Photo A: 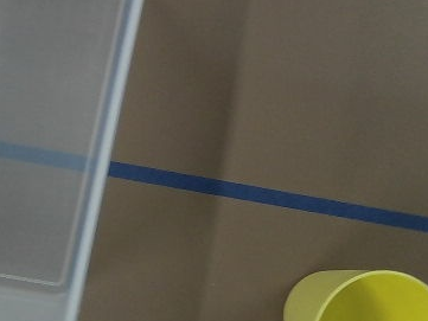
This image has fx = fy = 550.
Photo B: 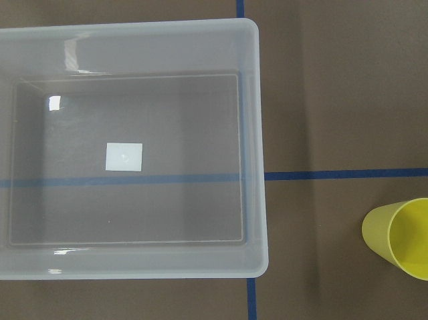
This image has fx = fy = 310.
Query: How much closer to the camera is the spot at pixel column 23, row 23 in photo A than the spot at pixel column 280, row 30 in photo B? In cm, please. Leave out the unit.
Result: 5.2
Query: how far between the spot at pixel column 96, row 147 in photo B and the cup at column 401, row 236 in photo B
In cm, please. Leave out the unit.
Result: 38.5
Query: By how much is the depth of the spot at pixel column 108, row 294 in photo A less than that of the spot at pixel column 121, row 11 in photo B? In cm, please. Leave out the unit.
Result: 6.4
